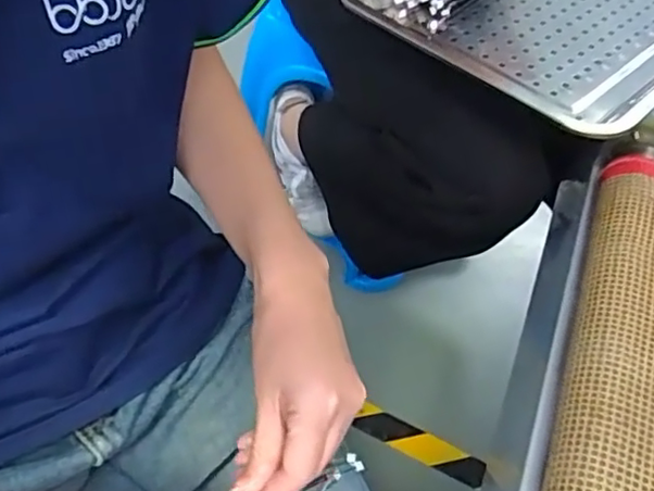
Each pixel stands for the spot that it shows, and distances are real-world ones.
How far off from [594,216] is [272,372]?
0.341 m

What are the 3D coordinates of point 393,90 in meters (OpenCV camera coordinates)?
(0.066, -0.152, 0.643)

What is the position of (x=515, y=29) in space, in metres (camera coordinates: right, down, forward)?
(0.183, -0.209, 0.630)

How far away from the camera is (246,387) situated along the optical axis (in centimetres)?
47.0

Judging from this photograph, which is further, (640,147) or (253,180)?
(640,147)

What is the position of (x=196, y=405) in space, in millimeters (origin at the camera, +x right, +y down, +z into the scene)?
(-89, 110, 460)

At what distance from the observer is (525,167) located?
24.25 inches

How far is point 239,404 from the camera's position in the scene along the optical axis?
0.467 metres

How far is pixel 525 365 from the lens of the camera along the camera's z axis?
58.2 centimetres

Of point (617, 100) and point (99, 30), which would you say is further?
point (617, 100)

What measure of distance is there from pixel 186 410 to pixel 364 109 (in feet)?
1.259

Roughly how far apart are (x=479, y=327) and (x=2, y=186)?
944 millimetres

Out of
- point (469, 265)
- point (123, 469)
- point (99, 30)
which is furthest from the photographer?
point (469, 265)

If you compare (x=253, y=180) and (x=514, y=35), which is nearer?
(x=253, y=180)

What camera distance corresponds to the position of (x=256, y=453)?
13.46 inches

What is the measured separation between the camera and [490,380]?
3.456 feet

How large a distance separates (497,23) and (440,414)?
2.020ft

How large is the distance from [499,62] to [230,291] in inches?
12.37

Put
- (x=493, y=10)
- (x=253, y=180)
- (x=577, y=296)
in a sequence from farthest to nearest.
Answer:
(x=493, y=10), (x=577, y=296), (x=253, y=180)

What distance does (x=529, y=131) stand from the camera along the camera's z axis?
62.8 centimetres

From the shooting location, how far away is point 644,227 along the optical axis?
51.5 cm

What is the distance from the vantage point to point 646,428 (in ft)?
1.375

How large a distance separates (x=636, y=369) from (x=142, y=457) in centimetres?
34.2
